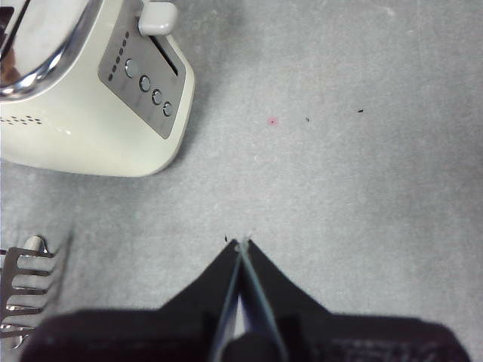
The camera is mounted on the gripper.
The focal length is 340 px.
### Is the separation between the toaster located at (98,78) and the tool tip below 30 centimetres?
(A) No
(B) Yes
B

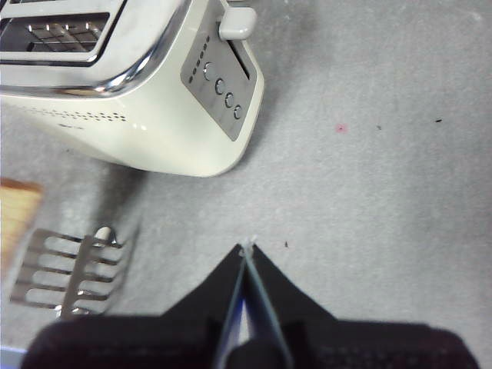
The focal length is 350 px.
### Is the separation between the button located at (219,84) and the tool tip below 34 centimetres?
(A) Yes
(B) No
A

